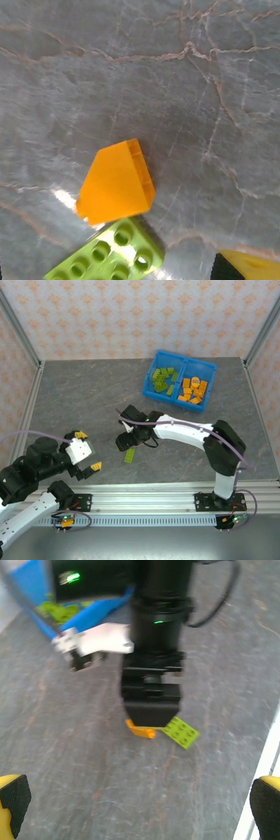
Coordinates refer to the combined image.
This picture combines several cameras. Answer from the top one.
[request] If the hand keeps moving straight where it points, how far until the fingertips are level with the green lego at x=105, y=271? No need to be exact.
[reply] 4 cm.
